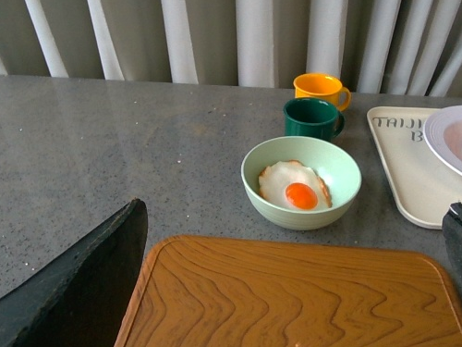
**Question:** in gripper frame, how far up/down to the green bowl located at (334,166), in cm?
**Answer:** Down 18.1 cm.

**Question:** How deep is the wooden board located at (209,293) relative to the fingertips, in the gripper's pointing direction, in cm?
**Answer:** 13.2 cm.

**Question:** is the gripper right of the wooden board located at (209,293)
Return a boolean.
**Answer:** True

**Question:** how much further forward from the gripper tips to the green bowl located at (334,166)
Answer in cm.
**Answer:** 28.2 cm.

